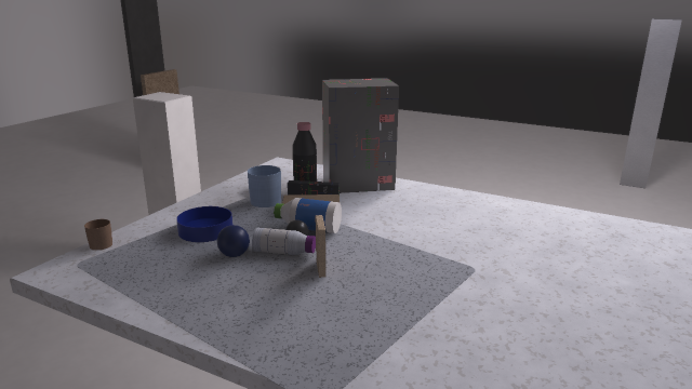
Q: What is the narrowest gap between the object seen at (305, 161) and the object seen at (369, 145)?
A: Around 2.6cm.
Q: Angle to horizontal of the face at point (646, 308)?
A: Around 0°.
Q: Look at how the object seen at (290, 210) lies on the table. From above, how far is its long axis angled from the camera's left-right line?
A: Around 16°.
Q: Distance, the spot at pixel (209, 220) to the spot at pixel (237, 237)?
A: Around 18.7cm.
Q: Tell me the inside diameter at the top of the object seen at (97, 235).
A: Around 4.1cm.
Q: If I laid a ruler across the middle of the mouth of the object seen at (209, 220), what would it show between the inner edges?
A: Around 10.2cm.
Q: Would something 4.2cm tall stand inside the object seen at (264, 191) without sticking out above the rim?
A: Yes.
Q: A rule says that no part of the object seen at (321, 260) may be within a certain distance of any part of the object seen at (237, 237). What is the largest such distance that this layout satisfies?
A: Around 12.0cm.
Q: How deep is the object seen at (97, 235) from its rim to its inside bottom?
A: Around 4.2cm.
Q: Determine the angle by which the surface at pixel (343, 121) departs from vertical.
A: Around 0°.
